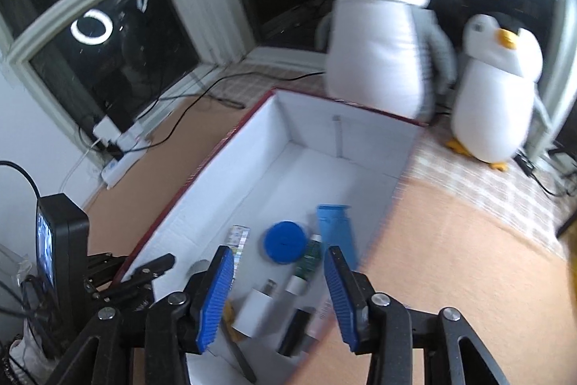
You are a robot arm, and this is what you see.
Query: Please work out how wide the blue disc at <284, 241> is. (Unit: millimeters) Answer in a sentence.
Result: The breadth of the blue disc at <284, 241> is about 49mm.
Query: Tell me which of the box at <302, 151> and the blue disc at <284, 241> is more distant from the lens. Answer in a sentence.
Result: Depth comparison of the box at <302, 151> and the blue disc at <284, 241>: the farther is the box.
